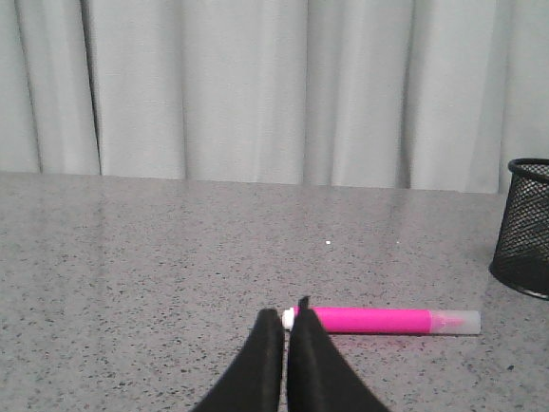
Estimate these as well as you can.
**Question:** Along the gripper's pointing direction, how far is the fingertip plane from the pen (centimeters)? A rough figure will do.
**Answer:** 16 cm

**Question:** How much left-right adjustment before the fingers are lined up with the pen (centimeters)? A rough figure will do.
**Answer:** 7 cm to the right

**Question:** What distance lies between the bin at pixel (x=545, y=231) and the tips of the gripper (centimeters)? A rough figure will do.
**Answer:** 32 cm

